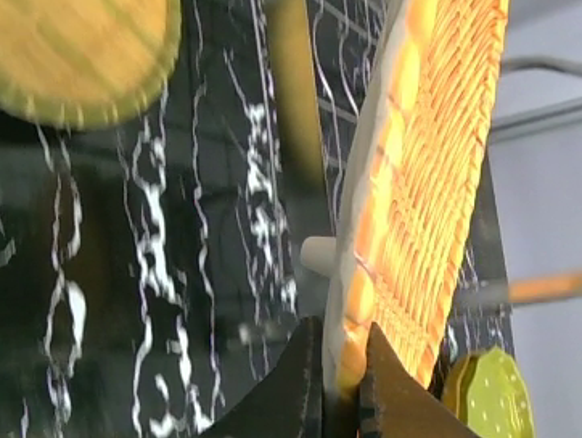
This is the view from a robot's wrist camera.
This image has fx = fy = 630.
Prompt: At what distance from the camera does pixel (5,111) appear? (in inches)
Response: ~11.6 inches.

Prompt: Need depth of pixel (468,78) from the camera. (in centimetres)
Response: ~21.5 centimetres.

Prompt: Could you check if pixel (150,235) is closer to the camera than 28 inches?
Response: Yes.

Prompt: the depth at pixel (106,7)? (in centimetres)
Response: ~33.0 centimetres.

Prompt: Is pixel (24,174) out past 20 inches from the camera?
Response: No.

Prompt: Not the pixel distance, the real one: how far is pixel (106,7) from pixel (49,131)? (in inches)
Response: ~2.8 inches.

